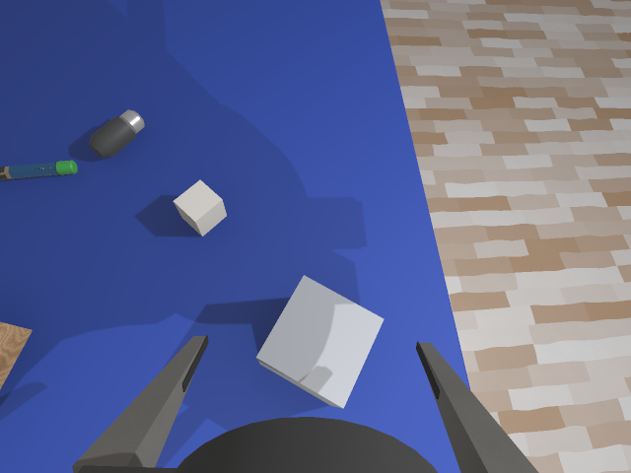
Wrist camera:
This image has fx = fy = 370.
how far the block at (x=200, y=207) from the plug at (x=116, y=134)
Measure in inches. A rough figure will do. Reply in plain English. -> The distance of the block at (x=200, y=207) from the plug at (x=116, y=134) is about 4 inches.
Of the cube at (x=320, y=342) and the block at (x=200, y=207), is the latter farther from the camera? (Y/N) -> Y
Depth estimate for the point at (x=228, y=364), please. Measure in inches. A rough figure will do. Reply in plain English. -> The z-distance from the camera to the point at (x=228, y=364) is 10 inches.
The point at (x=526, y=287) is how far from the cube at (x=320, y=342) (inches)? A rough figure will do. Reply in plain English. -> The vector from the cube at (x=320, y=342) to the point at (x=526, y=287) has a length of 38 inches.
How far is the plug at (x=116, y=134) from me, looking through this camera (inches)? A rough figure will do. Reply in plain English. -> Seen from the camera, the plug at (x=116, y=134) lies at a depth of 12 inches.
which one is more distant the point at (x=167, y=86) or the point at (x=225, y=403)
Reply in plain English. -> Of the point at (x=167, y=86) and the point at (x=225, y=403), the one farther from the camera is the point at (x=167, y=86).
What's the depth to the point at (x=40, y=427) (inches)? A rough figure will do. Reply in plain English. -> The point at (x=40, y=427) is at a depth of 9 inches.
